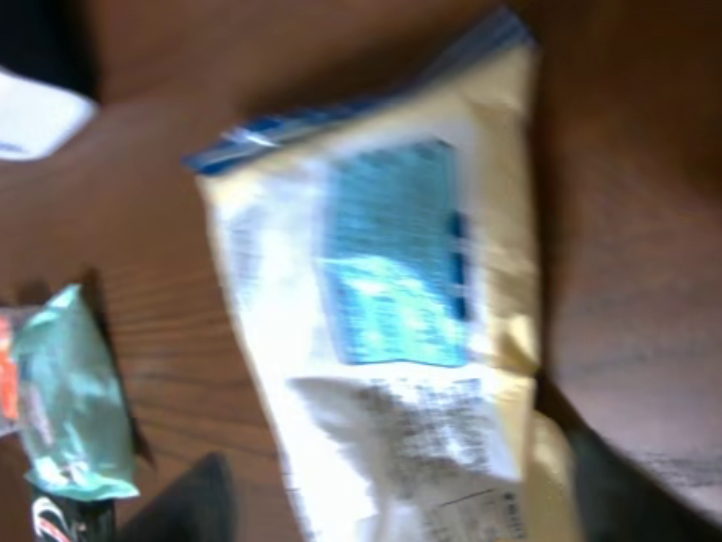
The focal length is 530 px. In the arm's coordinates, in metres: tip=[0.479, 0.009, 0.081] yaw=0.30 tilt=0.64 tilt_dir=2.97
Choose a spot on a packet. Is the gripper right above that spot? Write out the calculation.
Packet: pixel (374, 226)
Going straight down, the gripper lands at: (514, 386)
Offset right in the image ≈ -0.036 m
Offset up in the image ≈ 0.044 m
Image right, in the arm's axes = (cos(yaw), sin(yaw)) = (cos(0.30), sin(0.30)) = (0.955, 0.296)
Image up, in the arm's axes = (-sin(yaw), cos(yaw)) = (-0.296, 0.955)
Move = offset right · image right + offset up · image up = -0.036 · (0.955, 0.296) + 0.044 · (-0.296, 0.955) = (-0.047, 0.031) m
New position = tip + move = (0.479, 0.009) + (-0.047, 0.031) = (0.432, 0.040) m
Length of the move = √((-0.047)² + 0.031²) = 0.056 m
Lined up (within 0.02 m)? 0.056 ≥ 0.02, so no
